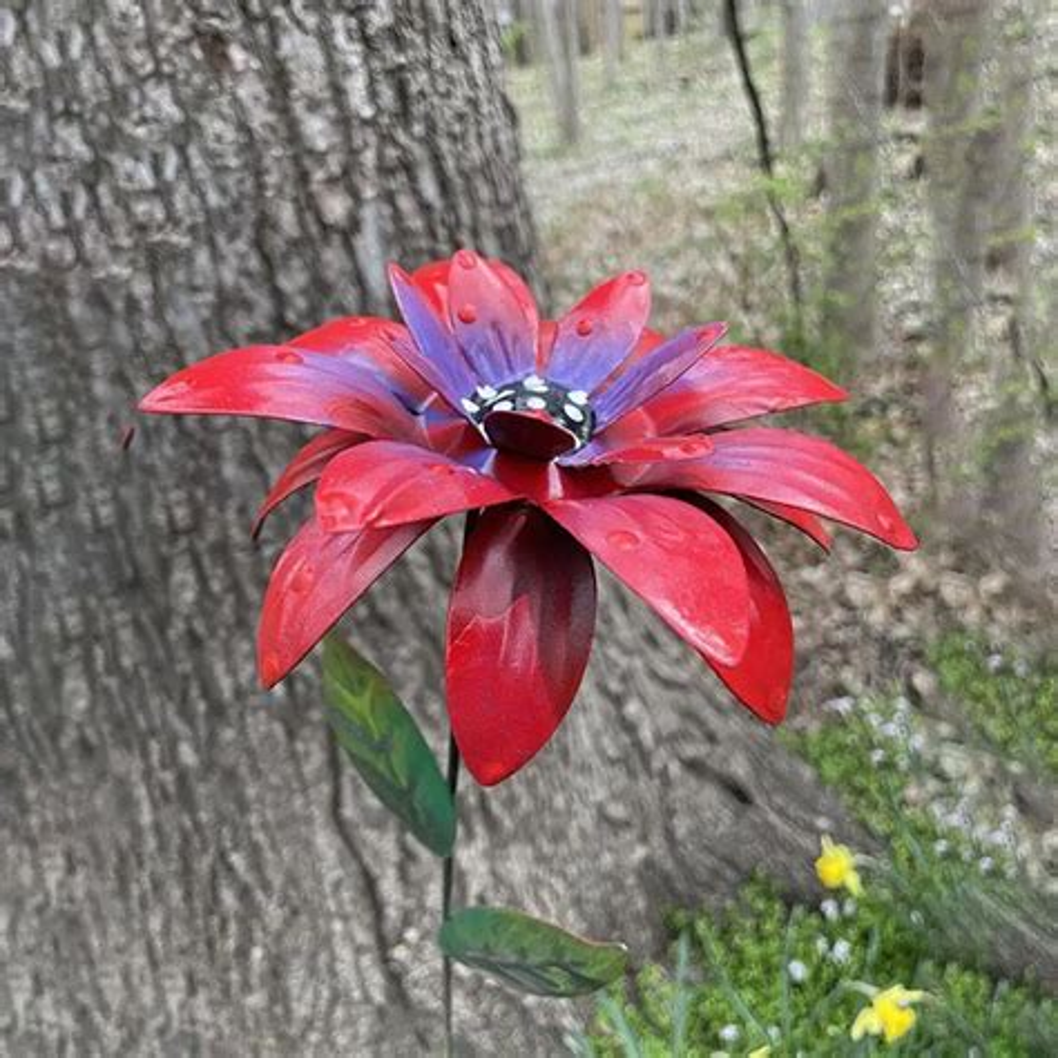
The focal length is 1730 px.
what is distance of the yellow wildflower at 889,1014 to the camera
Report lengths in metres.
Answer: 1.57 m.
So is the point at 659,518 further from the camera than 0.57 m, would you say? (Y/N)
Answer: Y.
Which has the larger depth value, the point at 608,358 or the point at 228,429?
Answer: The point at 228,429.
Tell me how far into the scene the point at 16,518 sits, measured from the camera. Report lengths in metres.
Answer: 1.70 m.
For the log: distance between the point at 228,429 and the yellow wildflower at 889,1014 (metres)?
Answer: 0.84 m.
